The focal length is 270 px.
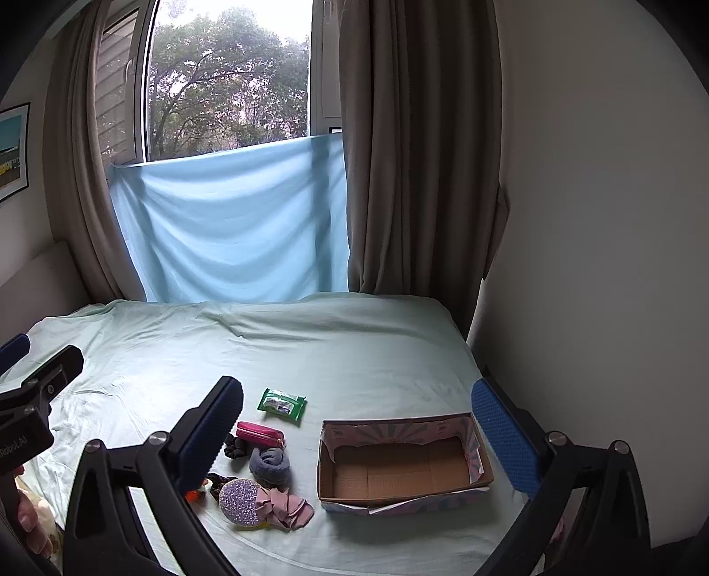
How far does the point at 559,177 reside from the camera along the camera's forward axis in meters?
0.496

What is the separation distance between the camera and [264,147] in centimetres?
90.0

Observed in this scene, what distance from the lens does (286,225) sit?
1075mm

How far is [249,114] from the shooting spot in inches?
33.54

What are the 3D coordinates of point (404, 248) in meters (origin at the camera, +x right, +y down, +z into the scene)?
(0.176, -0.190, 0.949)

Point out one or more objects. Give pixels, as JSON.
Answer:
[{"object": "wall", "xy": [598, 221]}]

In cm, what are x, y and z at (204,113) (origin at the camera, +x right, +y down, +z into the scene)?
(-64.3, -79.9, 81.3)

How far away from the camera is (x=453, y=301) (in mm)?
1062

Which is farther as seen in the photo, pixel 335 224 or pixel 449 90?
pixel 335 224

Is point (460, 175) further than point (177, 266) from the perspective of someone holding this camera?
No

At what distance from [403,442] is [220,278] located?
3.516 ft

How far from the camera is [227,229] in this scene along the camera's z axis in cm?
105.6

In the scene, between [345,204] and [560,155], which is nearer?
[560,155]

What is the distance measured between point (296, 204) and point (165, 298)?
2.866ft

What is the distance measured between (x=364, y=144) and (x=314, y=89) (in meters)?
0.403

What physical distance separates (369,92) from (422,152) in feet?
0.871

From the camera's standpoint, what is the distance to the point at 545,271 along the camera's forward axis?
61.0 centimetres

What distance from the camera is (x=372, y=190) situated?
0.798m
